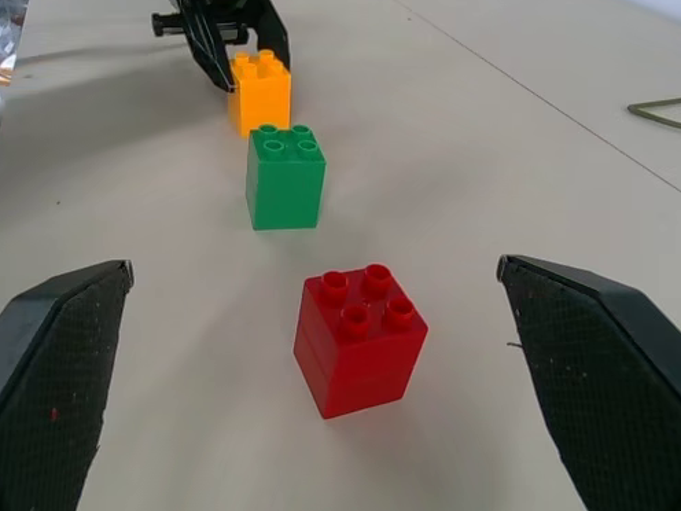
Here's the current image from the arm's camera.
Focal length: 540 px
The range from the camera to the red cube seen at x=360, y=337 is 17 cm.
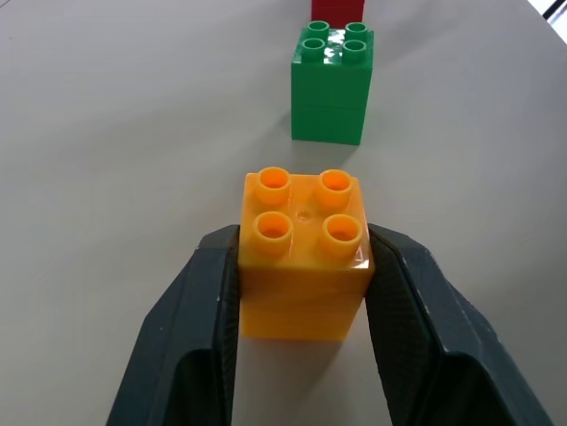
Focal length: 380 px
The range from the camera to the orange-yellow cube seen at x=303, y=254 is 9 cm.
